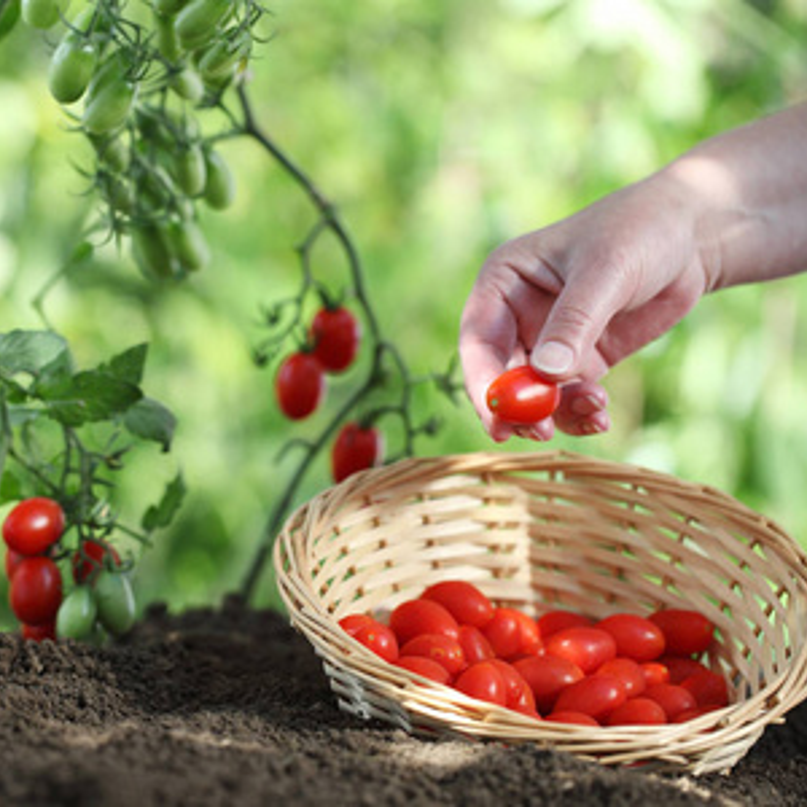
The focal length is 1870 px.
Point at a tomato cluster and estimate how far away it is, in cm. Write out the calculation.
Location: (552, 657)
Edges: (340, 625), (727, 687)
Size in the image = √((727 − 340)² + (687 − 625)²) = 392 px
Physical size ≈ 19.6 cm
Depth = focal length × physical size ÷ size in the image = 1870 × 19.6 ÷ 392 = 93.5 cm
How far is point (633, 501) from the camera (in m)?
1.020
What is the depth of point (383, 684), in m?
0.816
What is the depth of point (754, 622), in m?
0.954
